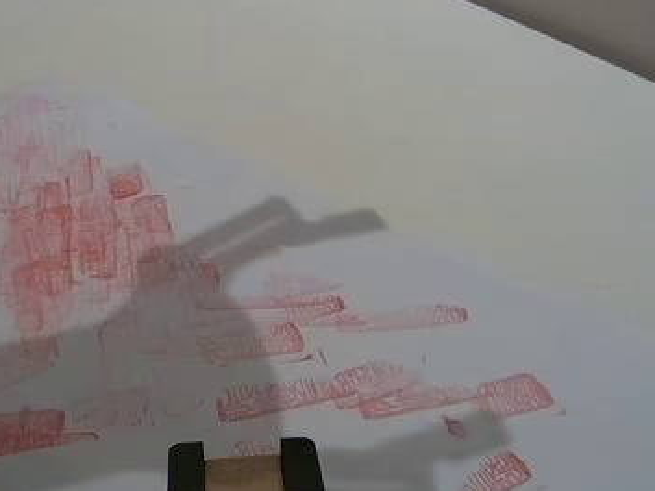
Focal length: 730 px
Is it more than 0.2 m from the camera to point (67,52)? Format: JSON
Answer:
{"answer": true}
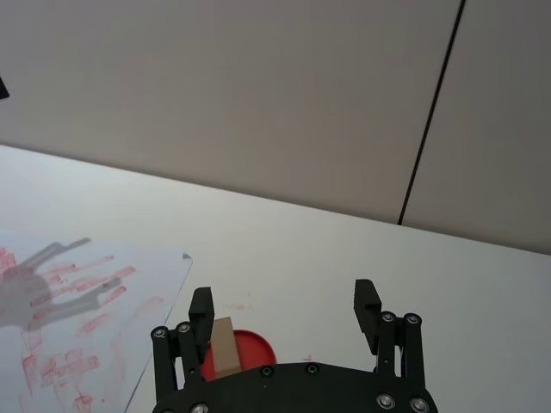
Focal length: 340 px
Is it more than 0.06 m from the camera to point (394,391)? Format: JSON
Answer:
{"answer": true}
